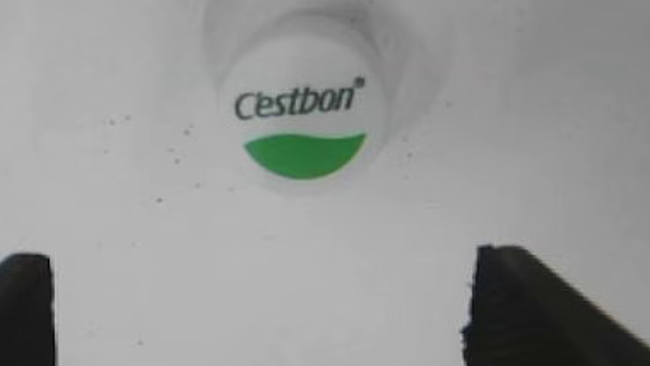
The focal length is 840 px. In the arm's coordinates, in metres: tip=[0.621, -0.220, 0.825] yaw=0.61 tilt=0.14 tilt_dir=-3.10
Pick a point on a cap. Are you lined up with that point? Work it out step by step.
Cap: pixel (303, 106)
Going straight down, the gripper lands at: (281, 223)
Offset right in the picture ≈ 0.004 m
Offset up in the picture ≈ 0.025 m
Picture right, in the arm's axes = (cos(yaw), sin(yaw)) = (cos(0.61), sin(0.61)) = (0.820, 0.573)
Picture up, in the arm's axes = (-sin(yaw), cos(yaw)) = (-0.573, 0.820)
Move = offset right × picture right + offset up × picture up = 0.004 × (0.820, 0.573) + 0.025 × (-0.573, 0.820) = (-0.011, 0.023) m
Target = tip + move = (0.621, -0.220) + (-0.011, 0.023) = (0.610, -0.197) m
Distance to move = √((-0.011)² + 0.023²) = 0.025 m
Lined up (within 0.02 m)? 0.025 ≥ 0.02, so no
